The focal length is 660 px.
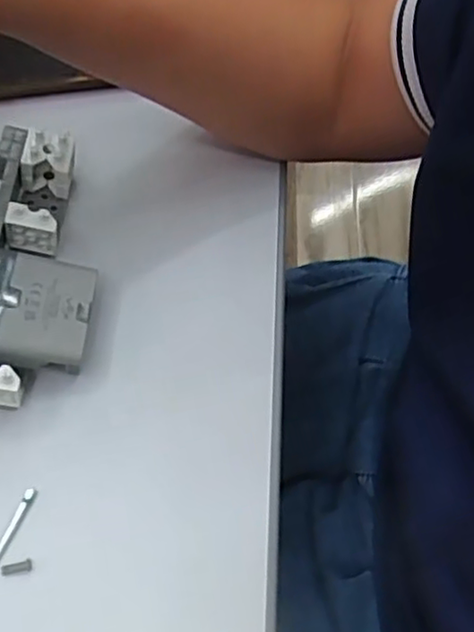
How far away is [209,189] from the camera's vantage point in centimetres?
40.0

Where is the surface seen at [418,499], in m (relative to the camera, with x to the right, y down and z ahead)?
(0.099, 0.100, 0.347)

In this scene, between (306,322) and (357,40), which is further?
(306,322)

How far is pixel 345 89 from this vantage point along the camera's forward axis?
351mm

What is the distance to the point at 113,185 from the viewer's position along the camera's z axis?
1.329 ft

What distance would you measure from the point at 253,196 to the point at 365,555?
0.25 m

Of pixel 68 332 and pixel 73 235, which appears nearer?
pixel 68 332

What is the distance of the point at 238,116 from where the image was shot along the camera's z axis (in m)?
0.36

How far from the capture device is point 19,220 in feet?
1.14

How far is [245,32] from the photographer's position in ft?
1.08

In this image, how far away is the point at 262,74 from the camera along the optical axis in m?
0.34

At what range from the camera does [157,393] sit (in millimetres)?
343

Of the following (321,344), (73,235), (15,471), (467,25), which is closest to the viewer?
(467,25)

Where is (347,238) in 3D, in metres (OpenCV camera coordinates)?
(0.187, -0.129, 1.112)

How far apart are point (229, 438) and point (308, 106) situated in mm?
180

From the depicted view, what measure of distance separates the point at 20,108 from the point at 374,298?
0.915 feet

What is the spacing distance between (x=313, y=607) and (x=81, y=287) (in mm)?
262

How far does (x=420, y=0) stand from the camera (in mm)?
311

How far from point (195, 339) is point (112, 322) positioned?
0.05m

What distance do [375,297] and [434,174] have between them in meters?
0.21

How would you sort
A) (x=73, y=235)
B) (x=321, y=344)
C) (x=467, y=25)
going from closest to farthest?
(x=467, y=25)
(x=73, y=235)
(x=321, y=344)

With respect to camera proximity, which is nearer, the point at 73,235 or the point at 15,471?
the point at 15,471

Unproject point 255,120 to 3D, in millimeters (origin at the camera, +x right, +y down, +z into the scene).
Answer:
(10, -104, 359)
